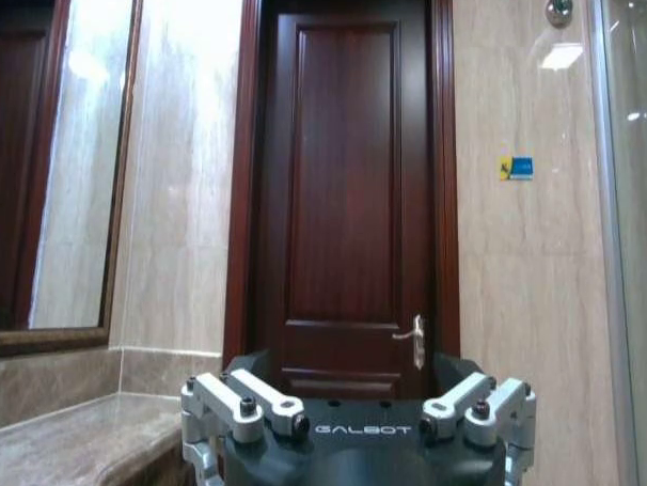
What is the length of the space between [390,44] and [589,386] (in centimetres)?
120.6

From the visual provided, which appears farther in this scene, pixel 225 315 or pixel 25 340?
pixel 225 315

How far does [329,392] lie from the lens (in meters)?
1.29

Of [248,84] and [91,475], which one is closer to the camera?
[91,475]

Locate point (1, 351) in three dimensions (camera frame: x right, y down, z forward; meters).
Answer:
(-0.678, 0.173, 0.749)

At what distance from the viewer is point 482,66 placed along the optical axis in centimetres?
129.9

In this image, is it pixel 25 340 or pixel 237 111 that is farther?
pixel 237 111

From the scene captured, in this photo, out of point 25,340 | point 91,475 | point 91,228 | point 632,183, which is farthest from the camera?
point 91,228

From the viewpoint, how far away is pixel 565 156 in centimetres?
122.4

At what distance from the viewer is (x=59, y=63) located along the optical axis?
1446mm

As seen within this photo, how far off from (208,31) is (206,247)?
685 mm

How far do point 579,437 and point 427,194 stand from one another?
80.1cm

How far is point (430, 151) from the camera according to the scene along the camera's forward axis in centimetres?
133.3

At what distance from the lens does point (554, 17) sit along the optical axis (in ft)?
4.22

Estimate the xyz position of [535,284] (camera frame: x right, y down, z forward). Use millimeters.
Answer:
(744, 110, 1180)

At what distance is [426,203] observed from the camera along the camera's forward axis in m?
1.35

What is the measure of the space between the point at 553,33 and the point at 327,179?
3.156 feet

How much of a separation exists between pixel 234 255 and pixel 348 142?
564 millimetres

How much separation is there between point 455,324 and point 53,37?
179.7 centimetres

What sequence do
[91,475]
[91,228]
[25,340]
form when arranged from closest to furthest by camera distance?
[91,475] → [25,340] → [91,228]

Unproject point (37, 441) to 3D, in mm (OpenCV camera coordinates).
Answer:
(-661, 345, 818)

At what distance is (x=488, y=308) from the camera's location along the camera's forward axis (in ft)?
3.89

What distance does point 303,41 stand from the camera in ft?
4.85
